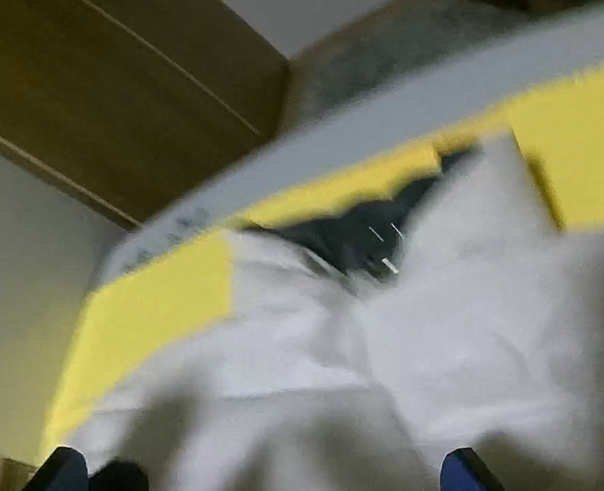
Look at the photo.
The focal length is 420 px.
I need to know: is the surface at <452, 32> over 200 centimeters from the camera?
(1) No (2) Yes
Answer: 1
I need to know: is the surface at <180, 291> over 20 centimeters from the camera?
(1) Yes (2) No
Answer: 1
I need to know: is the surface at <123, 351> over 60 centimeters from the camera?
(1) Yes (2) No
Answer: 2
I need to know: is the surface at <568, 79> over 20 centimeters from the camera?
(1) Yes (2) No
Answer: 1
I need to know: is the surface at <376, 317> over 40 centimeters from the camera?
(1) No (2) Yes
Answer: 1
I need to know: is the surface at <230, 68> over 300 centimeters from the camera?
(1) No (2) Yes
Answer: 1
